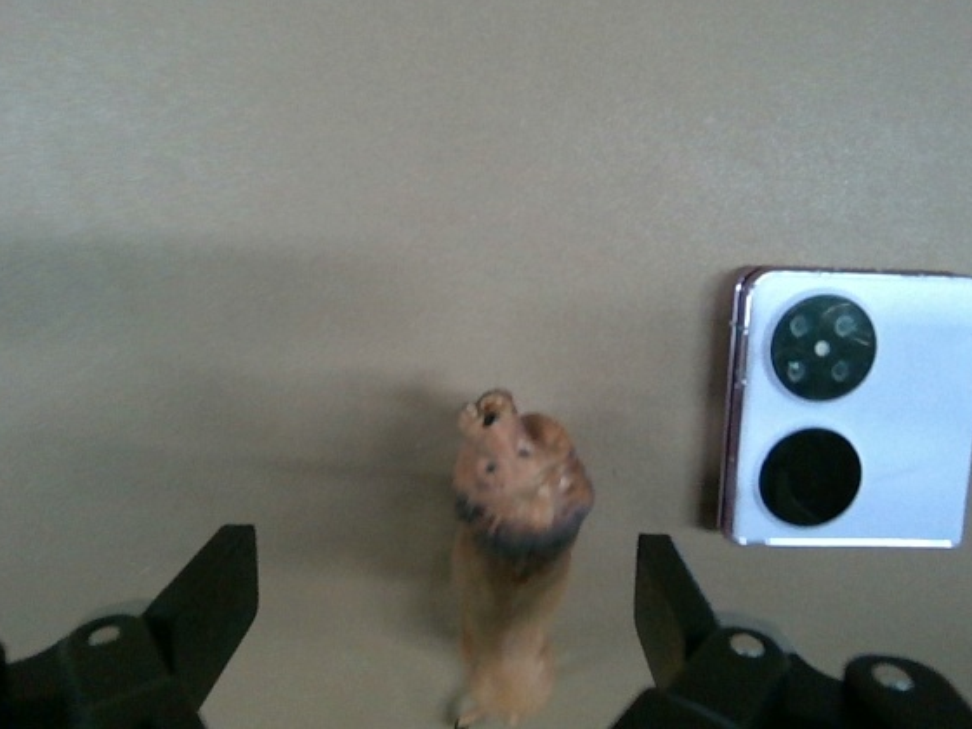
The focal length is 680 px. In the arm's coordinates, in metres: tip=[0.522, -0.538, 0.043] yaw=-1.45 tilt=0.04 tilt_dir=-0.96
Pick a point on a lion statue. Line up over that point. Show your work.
Lion statue: at (512, 566)
Where the gripper would land: (448, 560)
Error right in the image: about 0.015 m
Error up in the image: about 0.009 m
Image right, in the arm's axes = (cos(yaw), sin(yaw)) = (cos(-1.45), sin(-1.45)) = (0.121, -0.993)
Image up, in the arm's axes = (-sin(yaw), cos(yaw)) = (0.993, 0.121)
Move = error right * image right + error up * image up = 0.015 * (0.121, -0.993) + 0.009 * (0.993, 0.121) = (0.011, -0.014) m
New position = tip + move = (0.522, -0.538) + (0.011, -0.014) = (0.533, -0.552) m
Distance to move = sqrt(0.011^2 + (-0.014)^2) = 0.018 m
Lined up before the move (within 0.02 m)? 0.018 < 0.02, so yes
